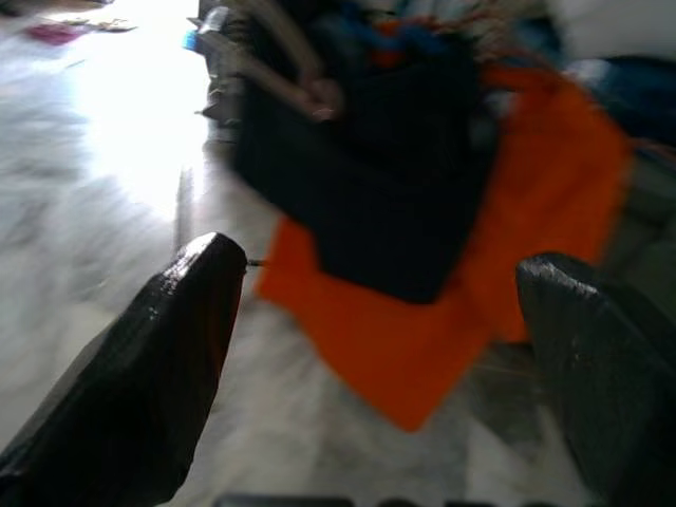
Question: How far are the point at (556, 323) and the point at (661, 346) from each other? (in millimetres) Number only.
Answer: 23

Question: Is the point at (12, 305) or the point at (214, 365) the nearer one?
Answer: point at (214, 365)

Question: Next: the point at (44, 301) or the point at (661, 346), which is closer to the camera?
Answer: point at (661, 346)

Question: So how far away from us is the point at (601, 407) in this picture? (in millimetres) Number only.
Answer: 70

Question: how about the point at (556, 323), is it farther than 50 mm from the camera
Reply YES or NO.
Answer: YES

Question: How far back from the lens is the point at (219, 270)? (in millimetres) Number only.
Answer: 85

